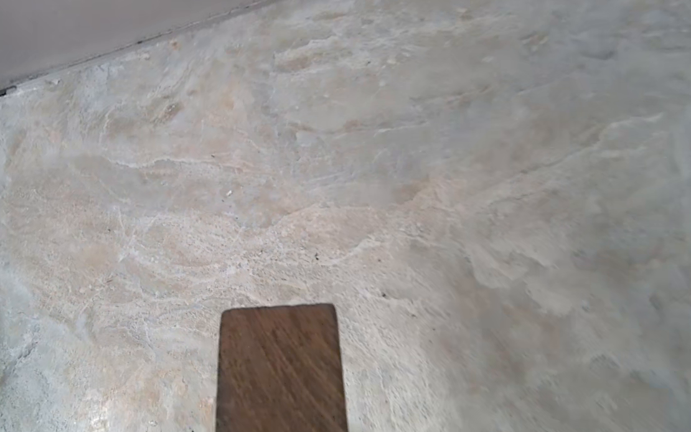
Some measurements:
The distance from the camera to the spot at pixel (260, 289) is 31.2 cm.
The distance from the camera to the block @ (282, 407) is 8.7 cm.
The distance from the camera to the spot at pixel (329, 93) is 39.8 cm.
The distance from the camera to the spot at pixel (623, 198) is 37.7 cm.
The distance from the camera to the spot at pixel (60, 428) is 25.3 cm.
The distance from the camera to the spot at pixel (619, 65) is 43.9 cm.
